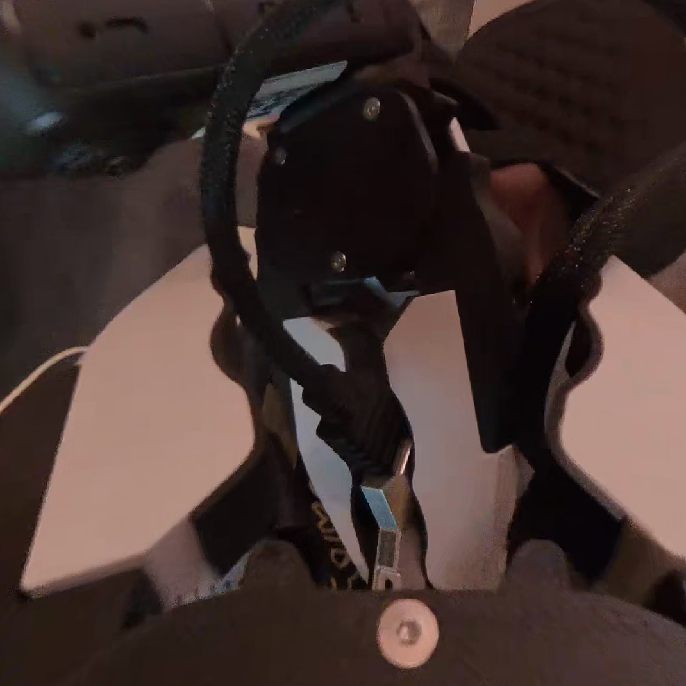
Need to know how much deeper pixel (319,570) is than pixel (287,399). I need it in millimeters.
56mm

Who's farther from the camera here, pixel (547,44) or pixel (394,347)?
pixel (547,44)

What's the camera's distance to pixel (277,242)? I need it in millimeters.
165mm

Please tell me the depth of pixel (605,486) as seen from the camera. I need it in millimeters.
67mm

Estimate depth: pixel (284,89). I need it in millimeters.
121mm

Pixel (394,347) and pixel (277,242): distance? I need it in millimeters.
54mm

